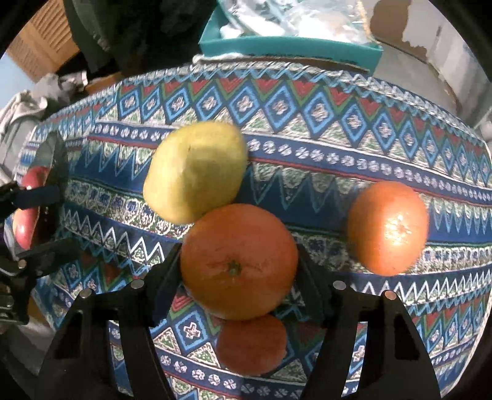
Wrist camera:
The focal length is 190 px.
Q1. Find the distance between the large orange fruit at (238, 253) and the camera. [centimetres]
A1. 8.2 centimetres.

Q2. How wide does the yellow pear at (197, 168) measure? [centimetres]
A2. 6.0 centimetres.

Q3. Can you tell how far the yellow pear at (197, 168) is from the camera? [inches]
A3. 4.1 inches.

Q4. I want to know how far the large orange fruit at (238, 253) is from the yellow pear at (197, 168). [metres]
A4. 0.051 metres.

